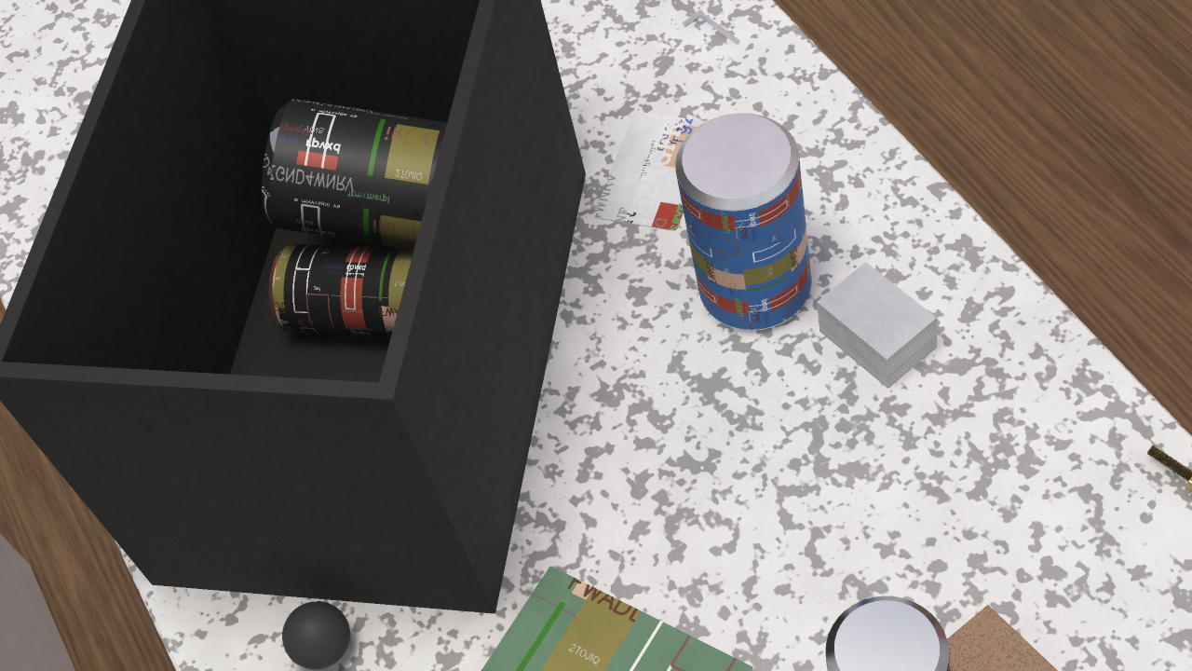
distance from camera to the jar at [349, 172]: 991 millimetres.
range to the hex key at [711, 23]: 1169 millimetres.
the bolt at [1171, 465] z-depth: 936 millimetres.
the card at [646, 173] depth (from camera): 1111 millimetres.
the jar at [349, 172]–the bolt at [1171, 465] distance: 468 millimetres.
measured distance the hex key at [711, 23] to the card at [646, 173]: 126 millimetres.
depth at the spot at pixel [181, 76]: 992 millimetres.
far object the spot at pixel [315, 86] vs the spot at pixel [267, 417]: The spot at pixel [315, 86].
